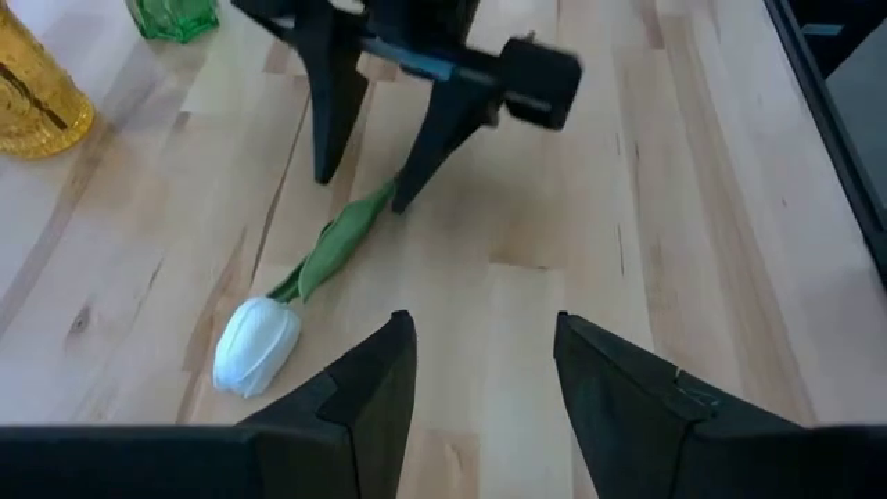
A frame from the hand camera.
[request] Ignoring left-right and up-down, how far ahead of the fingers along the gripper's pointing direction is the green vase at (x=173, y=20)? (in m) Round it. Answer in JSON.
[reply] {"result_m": 0.28}
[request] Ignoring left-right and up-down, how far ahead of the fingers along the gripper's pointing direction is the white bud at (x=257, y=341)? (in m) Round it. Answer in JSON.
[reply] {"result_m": 0.08}
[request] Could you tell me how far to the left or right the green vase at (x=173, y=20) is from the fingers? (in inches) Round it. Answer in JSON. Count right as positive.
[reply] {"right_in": -9}
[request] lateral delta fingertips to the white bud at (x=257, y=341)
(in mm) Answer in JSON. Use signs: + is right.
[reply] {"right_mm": -99}
